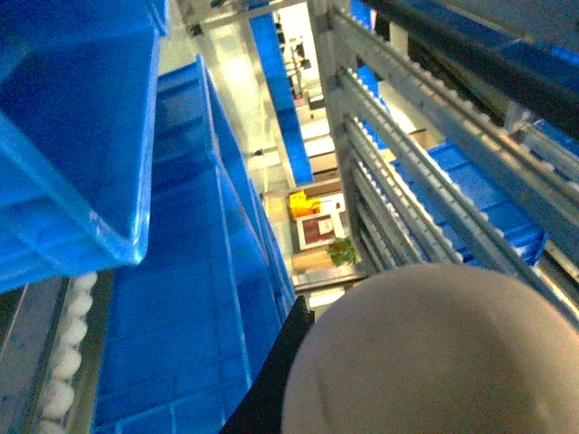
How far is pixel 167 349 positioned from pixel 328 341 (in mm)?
350

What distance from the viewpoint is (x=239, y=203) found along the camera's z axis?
0.748 meters

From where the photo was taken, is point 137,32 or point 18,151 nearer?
point 18,151

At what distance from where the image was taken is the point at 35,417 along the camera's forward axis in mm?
304

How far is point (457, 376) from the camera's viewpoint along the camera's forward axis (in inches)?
2.67

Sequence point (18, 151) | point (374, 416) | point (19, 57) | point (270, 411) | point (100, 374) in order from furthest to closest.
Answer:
1. point (19, 57)
2. point (100, 374)
3. point (18, 151)
4. point (270, 411)
5. point (374, 416)

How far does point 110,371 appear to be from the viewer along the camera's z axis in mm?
373

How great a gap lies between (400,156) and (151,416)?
605mm

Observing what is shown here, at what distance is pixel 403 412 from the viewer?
0.221 feet

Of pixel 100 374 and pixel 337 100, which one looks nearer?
pixel 100 374

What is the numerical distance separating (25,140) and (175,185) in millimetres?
452

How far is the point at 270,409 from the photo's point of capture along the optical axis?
0.093m

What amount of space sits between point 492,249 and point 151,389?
449 mm

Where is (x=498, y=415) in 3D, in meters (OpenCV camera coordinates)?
(0.035, 0.033, 0.064)

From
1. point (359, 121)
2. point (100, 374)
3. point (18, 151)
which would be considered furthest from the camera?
point (359, 121)

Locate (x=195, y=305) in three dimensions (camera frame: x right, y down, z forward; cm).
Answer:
(-11.8, 9.0, 41.7)

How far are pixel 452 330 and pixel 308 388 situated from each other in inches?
1.32

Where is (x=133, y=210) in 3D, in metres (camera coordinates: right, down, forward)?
(-0.098, -0.010, 0.214)

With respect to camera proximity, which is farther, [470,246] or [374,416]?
[470,246]

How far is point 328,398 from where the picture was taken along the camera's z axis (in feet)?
0.248

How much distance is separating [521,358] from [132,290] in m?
0.454

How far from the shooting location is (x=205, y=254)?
46.7 cm

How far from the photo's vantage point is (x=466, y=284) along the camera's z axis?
0.257 feet
